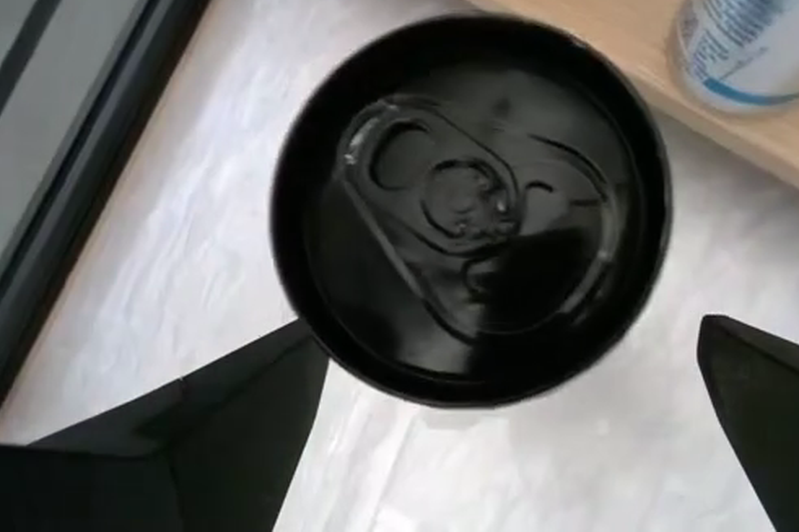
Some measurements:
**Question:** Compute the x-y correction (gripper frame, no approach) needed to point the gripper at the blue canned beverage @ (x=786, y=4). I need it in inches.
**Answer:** 2.6 inches right; 2.6 inches up

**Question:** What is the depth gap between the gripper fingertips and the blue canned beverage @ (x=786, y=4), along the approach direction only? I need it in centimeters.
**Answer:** roughly 3.6 centimeters

